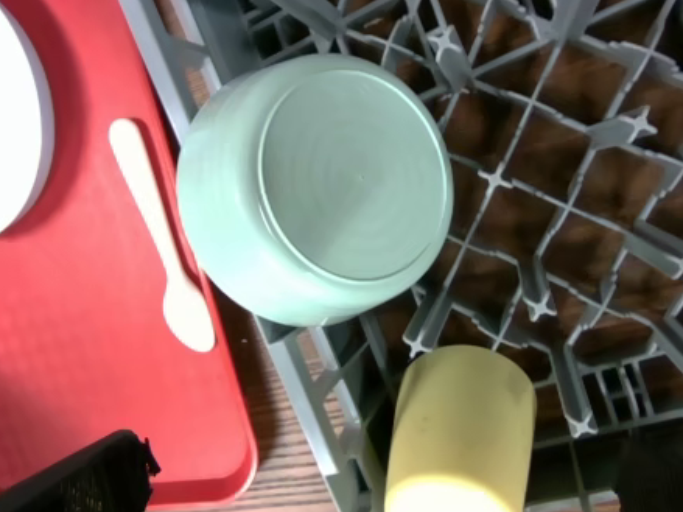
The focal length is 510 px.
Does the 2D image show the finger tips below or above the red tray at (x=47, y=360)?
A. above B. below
B
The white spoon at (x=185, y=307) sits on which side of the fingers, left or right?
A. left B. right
A
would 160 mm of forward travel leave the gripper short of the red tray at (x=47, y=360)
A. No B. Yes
B
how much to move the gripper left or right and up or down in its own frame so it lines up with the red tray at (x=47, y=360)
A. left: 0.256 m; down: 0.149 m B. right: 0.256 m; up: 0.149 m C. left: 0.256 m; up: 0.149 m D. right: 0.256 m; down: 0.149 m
A
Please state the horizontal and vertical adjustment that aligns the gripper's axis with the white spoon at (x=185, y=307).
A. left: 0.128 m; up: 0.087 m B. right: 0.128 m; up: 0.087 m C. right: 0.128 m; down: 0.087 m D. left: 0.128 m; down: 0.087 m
D
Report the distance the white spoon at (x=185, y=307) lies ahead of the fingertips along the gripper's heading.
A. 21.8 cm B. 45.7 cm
A
